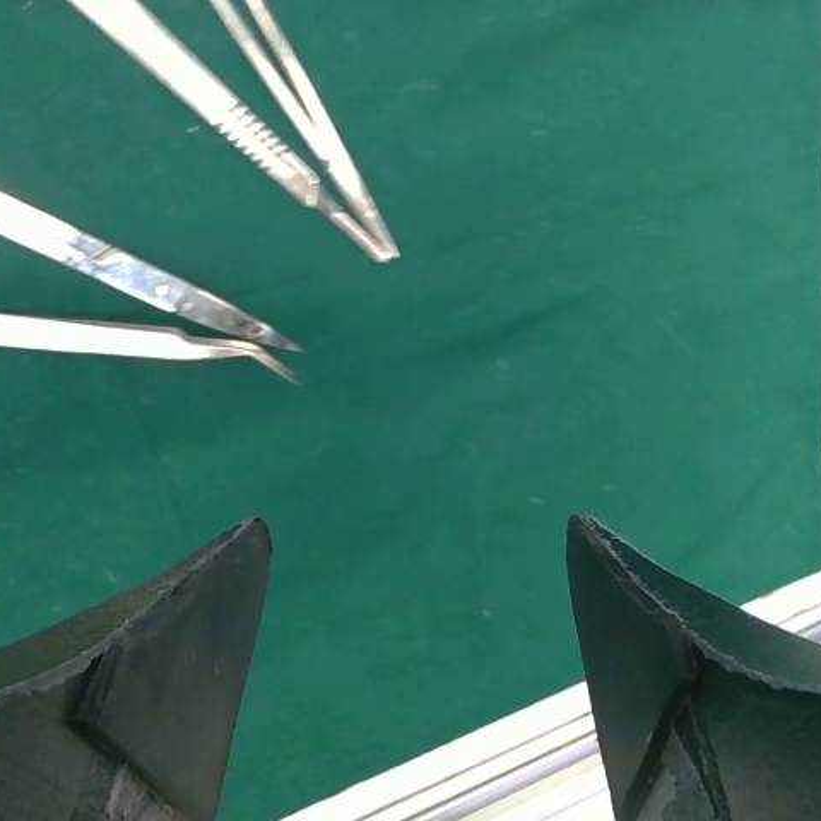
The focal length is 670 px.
Depth estimate for the plain matte dark green drape near 594,334, please. I need it in centimeters. Answer in a sentence.
Answer:
From the lens, the plain matte dark green drape near 594,334 is about 26.4 centimeters away.
I need the distance from the fingertips to the thin silver instrument near 134,35. I need it in centimeters. Reply in plain English.
Answer:
Distance from the fingertips to the thin silver instrument near 134,35: 15.9 centimeters.
Align with the plain matte dark green drape near 594,334: left or right? Answer in a sentence.
Answer:
In this image, the plain matte dark green drape near 594,334 sits on the gripper's right.
